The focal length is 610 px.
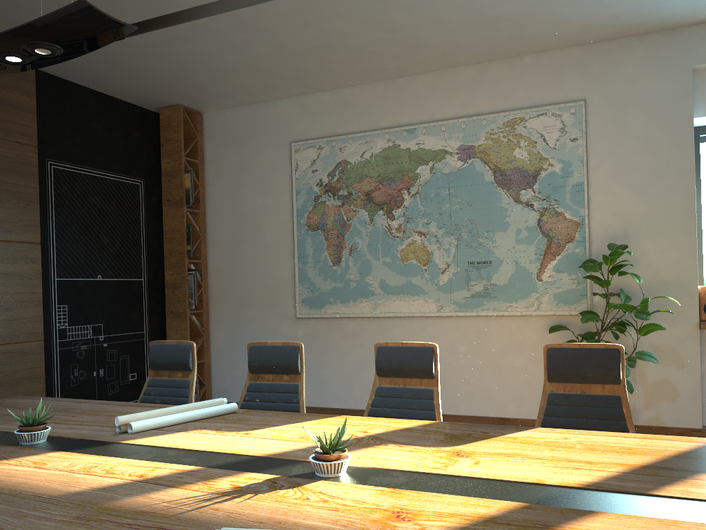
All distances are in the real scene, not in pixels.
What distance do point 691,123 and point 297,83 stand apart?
3908 millimetres

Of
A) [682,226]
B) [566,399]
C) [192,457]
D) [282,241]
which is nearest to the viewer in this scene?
[192,457]

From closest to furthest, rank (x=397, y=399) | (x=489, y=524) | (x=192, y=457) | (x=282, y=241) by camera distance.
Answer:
1. (x=489, y=524)
2. (x=192, y=457)
3. (x=397, y=399)
4. (x=282, y=241)

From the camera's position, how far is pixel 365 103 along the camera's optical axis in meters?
6.77

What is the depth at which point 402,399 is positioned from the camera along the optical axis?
11.5 ft

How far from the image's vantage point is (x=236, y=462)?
2327 millimetres

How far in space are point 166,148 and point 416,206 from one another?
3135 millimetres

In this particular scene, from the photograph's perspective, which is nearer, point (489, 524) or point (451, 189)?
point (489, 524)

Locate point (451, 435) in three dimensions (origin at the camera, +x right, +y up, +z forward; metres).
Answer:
(0.43, -0.61, 2.63)

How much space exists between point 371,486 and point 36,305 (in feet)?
16.3

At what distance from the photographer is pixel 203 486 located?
203 cm

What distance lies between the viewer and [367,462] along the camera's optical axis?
7.42 ft

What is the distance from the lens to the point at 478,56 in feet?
19.9

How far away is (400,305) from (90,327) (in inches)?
132

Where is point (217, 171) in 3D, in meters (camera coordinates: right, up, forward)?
(-1.68, 1.51, 7.59)

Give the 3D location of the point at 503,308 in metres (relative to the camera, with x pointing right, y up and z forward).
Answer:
(1.52, -0.16, 6.17)

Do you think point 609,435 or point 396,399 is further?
point 396,399

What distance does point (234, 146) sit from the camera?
748cm

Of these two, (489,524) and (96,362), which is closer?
(489,524)

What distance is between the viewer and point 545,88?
5.99 m

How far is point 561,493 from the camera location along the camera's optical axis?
1865 millimetres

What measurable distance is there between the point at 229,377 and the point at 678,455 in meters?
6.02

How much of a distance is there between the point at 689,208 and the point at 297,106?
4253mm
